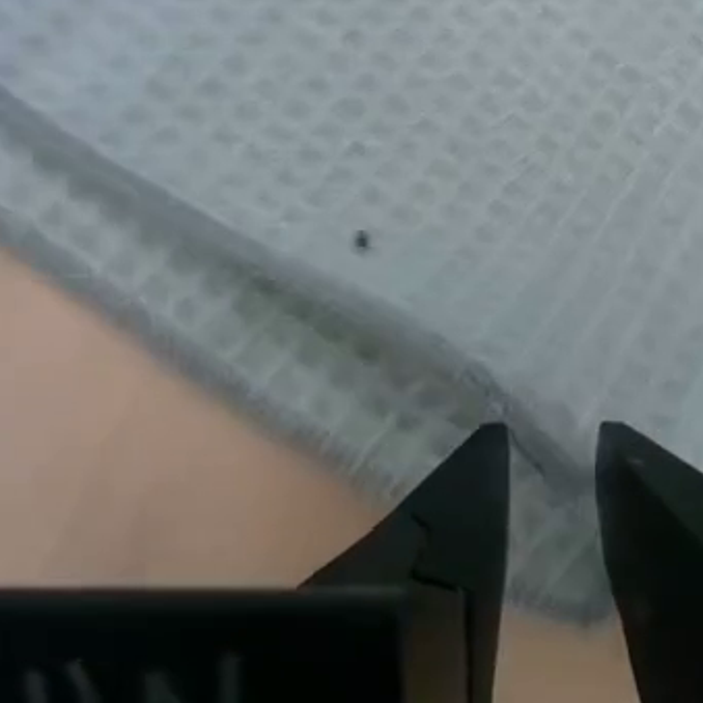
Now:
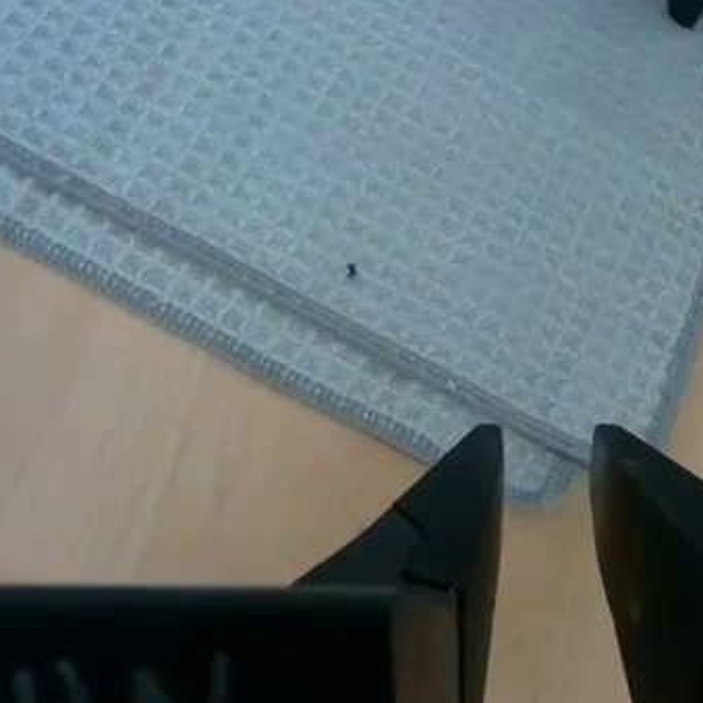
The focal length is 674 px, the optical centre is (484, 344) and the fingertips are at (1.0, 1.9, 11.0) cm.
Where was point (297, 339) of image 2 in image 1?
[274, 347]
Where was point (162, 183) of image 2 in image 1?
[115, 108]
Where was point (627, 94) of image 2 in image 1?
out of view
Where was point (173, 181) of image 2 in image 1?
[130, 107]
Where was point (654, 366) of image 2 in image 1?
out of view
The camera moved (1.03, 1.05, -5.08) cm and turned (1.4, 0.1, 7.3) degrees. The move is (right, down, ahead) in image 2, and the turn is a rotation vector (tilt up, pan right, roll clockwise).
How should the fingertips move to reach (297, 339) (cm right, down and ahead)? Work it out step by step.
Match in image 1: (274, 347)
Lens distortion: small
With the camera's turn undone = (274, 347) rotated by (-1.4, -0.1, -7.3) degrees = (276, 390)
Shift in y = 390 - 339 = 51 px
Pixels from centre = 390 - 344 = 46 px
Depth = (focal length · move down - pixels from centre · move ahead) / shift = (674 · 1.05 - 46 · (-5.08)) / 51 = (707.7 - (-233.68)) / 51 = 941.38 / 51 = 18.5 cm
Right of the camera = (x - centre x) · depth / focal length = (297 - 484) · 18.5 / 674 = -5.1 cm
Down from the camera = (y - centre y) · depth / focal length = (339 - 344) · 18.5 / 674 = -0.1 cm
Offset = (right, down, depth) - fingertips = (-5.1, -0.1, 18.5) - (1.0, 1.9, 11.0) = (-6.1, -2.0, 7.5) cm
If I closed now, would that point be between the fingertips? no
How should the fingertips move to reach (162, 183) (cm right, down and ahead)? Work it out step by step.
Match in image 1: (115, 108)
Lens distortion: small
With the camera's turn undone = (115, 108) rotated by (-1.4, -0.1, -7.3) degrees = (90, 174)
Shift in x = 90 - 162 = -72 px
Pixels from centre = 90 - 484 = -394 px
Depth = (focal length · move right - pixels from centre · move ahead) / shift = (674 · 1.03 - (-394) · (-5.08)) / (-72) = (694.22 - 2001.52) / (-72) = -1307.3 / (-72) = 18.2 cm
Right of the camera = (x - centre x) · depth / focal length = (162 - 484) · 18.2 / 674 = -8.7 cm
Down from the camera = (y - centre y) · depth / focal length = (183 - 344) · 18.2 / 674 = -4.3 cm
Offset = (right, down, depth) - fingertips = (-8.7, -4.3, 18.2) - (1.0, 1.9, 11.0) = (-9.7, -6.2, 7.2) cm
If I closed now, would that point be between the fingertips? no
